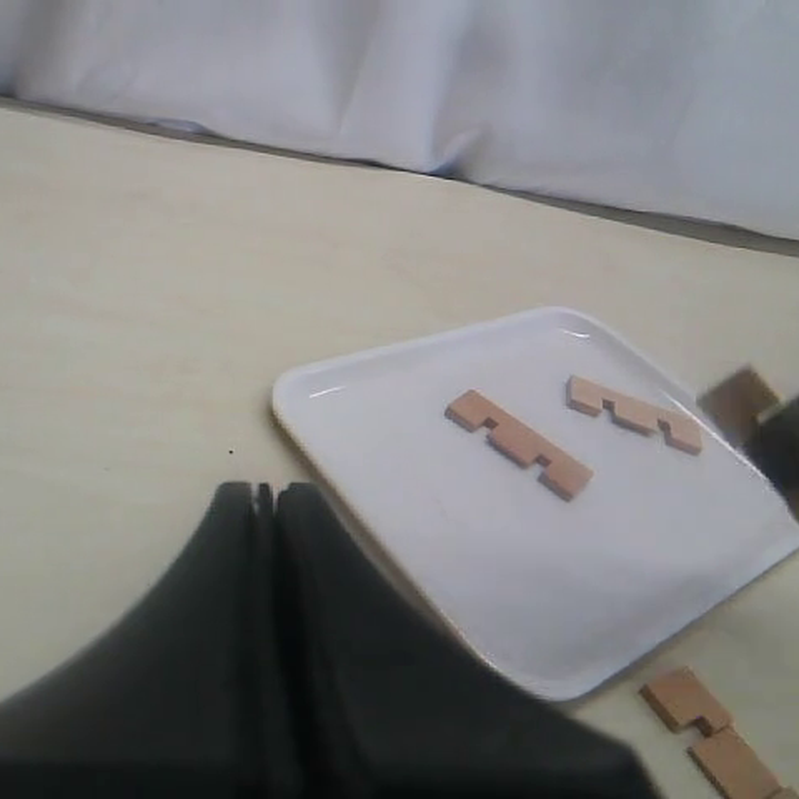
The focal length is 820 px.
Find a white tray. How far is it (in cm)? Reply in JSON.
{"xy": [558, 590], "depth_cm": 34.8}
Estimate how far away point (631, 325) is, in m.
0.559
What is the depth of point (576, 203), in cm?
70.0
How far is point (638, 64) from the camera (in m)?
0.621
